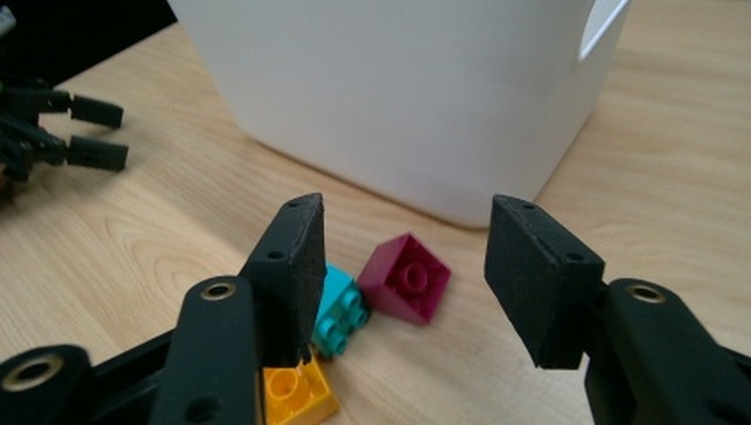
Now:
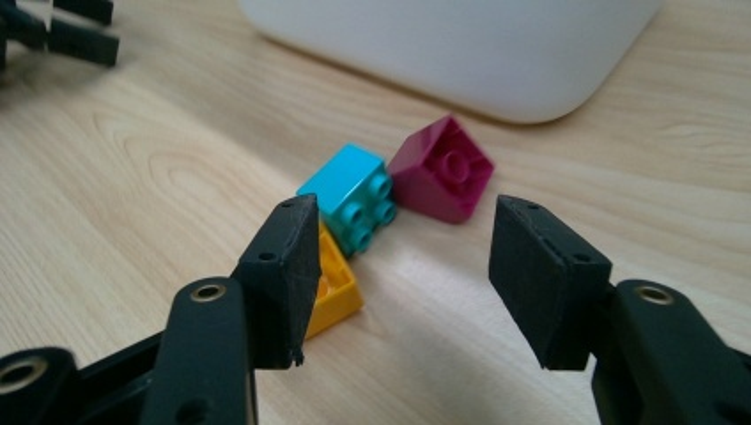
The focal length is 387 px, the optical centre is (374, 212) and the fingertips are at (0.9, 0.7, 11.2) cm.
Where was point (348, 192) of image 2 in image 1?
[324, 307]
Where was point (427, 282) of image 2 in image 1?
[396, 381]
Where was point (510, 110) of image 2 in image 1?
[462, 219]
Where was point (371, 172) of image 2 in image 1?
[343, 289]
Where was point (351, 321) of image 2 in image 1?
[330, 420]
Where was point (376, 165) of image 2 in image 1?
[347, 283]
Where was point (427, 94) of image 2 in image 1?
[394, 198]
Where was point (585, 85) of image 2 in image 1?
[532, 184]
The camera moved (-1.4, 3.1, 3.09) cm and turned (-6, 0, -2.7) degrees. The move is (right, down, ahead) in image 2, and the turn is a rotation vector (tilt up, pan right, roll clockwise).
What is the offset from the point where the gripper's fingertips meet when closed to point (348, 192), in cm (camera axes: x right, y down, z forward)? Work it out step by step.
Match in image 1: (324, 307)
Lens distortion: small
With the camera's turn undone = (324, 307) rotated by (6, 0, 2.7) degrees = (322, 263)
Disparity in y = 263 - 192 = 71 px
Pixels from centre = 263 - 212 = 51 px
Depth = (focal length * move down - pixels from centre * move ahead) / disparity = (387 * 3.1 - 51 * 3.09) / 71 = (1199.7 - 157.59) / 71 = 1042.11 / 71 = 14.7 cm
Right of the camera = (x - centre x) * depth / focal length = (348 - 374) * 14.7 / 387 = -1.0 cm
Down from the camera = (y - centre y) * depth / focal length = (192 - 212) * 14.7 / 387 = -0.8 cm
Offset = (right, down, depth) - fingertips = (-1.0, -0.8, 14.7) - (0.9, 0.7, 11.2) = (-1.9, -1.5, 3.5) cm
Would closing now pinch that exact spot? no
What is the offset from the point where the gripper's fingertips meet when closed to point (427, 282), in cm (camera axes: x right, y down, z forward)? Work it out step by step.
Match in image 1: (396, 381)
Lens distortion: small
With the camera's turn undone = (396, 381) rotated by (6, 0, 2.7) degrees = (388, 336)
Disparity in y = 336 - 282 = 54 px
Pixels from centre = 336 - 212 = 124 px
Depth = (focal length * move down - pixels from centre * move ahead) / disparity = (387 * 3.1 - 124 * 3.09) / 54 = (1199.7 - 383.16) / 54 = 816.54 / 54 = 15.1 cm
Right of the camera = (x - centre x) * depth / focal length = (427 - 374) * 15.1 / 387 = 2.1 cm
Down from the camera = (y - centre y) * depth / focal length = (282 - 212) * 15.1 / 387 = 2.7 cm
Offset = (right, down, depth) - fingertips = (2.1, 2.7, 15.1) - (0.9, 0.7, 11.2) = (1.2, 2.0, 3.9) cm
Would closing now pinch that exact spot? no
